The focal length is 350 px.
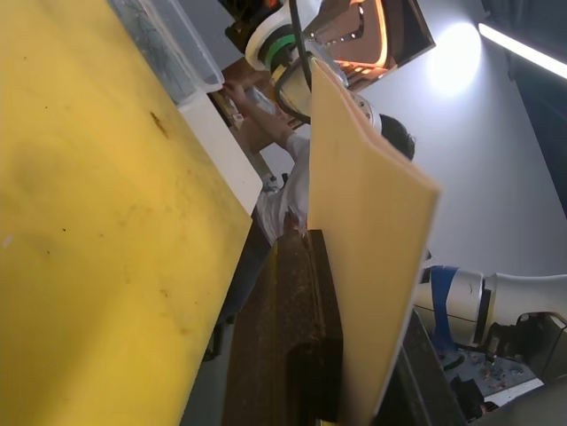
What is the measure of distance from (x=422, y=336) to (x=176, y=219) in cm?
25.6

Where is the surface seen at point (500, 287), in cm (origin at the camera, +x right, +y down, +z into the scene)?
(18.5, 6.3, 30.0)

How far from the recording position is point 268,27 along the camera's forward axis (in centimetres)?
36.6

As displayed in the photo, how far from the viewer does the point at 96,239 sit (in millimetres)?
199

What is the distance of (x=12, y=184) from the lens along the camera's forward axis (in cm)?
16.8

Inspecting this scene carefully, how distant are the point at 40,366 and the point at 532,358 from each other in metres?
0.328

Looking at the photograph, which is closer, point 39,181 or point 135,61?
point 39,181

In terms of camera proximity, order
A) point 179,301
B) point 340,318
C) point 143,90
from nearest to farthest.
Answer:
point 340,318 → point 179,301 → point 143,90

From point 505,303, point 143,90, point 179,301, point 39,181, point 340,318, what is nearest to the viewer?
point 340,318

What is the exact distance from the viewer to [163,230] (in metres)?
0.265

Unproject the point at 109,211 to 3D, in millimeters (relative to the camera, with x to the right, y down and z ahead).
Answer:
(-111, -1, 220)

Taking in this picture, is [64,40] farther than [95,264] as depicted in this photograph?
Yes

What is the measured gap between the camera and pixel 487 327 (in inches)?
11.74

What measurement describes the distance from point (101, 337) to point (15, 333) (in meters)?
0.041

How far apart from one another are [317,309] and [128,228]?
0.655 ft

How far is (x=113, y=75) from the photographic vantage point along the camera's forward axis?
312 mm

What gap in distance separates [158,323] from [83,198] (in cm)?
8.7

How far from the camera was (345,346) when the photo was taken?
6.1 centimetres

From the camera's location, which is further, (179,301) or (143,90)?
(143,90)

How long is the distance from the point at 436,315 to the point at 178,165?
0.278 m

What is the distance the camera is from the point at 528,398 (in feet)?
0.708

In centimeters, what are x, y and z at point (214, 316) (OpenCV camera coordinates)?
(-5.5, 8.0, 27.3)

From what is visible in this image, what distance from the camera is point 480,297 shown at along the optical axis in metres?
0.302
